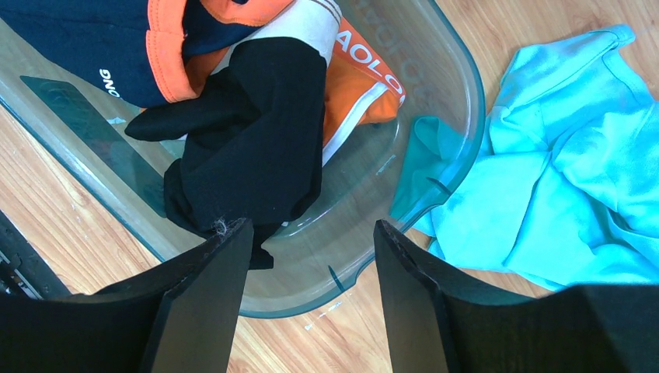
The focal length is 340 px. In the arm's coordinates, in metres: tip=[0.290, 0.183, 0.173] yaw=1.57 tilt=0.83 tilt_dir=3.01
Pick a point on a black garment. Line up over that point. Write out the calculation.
Black garment: at (245, 172)
Where the gripper would land: (301, 207)
Gap right in the picture: about -0.035 m
Gap up in the picture: about 0.024 m
Picture right, in the arm's axes = (cos(yaw), sin(yaw)) = (cos(1.57), sin(1.57)) = (0.001, 1.000)
Picture up, in the arm's axes = (-sin(yaw), cos(yaw)) = (-1.000, 0.001)
Move = gap right * picture right + gap up * picture up = -0.035 * (0.001, 1.000) + 0.024 * (-1.000, 0.001) = (-0.024, -0.035) m
Target = tip + move = (0.290, 0.183) + (-0.024, -0.035) = (0.266, 0.148) m
Length of the move = sqrt((-0.024)^2 + (-0.035)^2) = 0.042 m
Lined up before the move (within 0.02 m)? 0.042 >= 0.02, so no
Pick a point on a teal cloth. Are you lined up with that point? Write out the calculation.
Teal cloth: at (548, 217)
Where the gripper would land: (301, 207)
Gap right in the picture: about 0.225 m
Gap up in the picture: about -0.017 m
Picture right, in the arm's axes = (cos(yaw), sin(yaw)) = (cos(1.57), sin(1.57)) = (0.001, 1.000)
Picture up, in the arm's axes = (-sin(yaw), cos(yaw)) = (-1.000, 0.001)
Move = gap right * picture right + gap up * picture up = 0.225 * (0.001, 1.000) + (-0.017) * (-1.000, 0.001) = (0.017, 0.225) m
Target = tip + move = (0.290, 0.183) + (0.017, 0.225) = (0.307, 0.408) m
Length of the move = sqrt(0.017^2 + 0.225^2) = 0.226 m
Lined up (within 0.02 m)? 0.226 >= 0.02, so no
